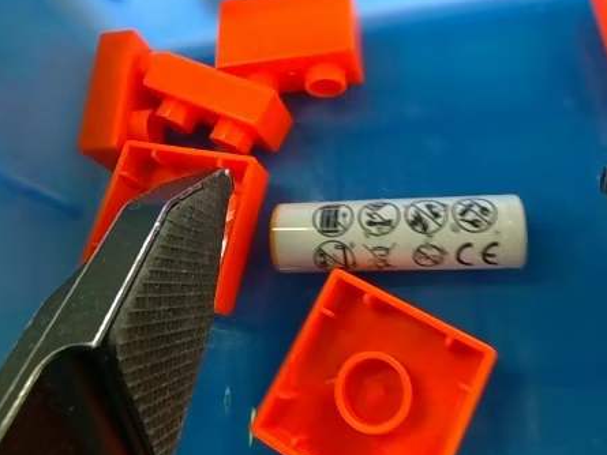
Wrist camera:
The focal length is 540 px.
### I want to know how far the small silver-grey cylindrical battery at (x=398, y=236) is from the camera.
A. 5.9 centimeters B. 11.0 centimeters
B

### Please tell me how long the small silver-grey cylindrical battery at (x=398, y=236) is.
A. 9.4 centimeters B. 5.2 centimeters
B

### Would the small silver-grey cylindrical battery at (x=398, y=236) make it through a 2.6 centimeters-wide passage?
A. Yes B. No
A

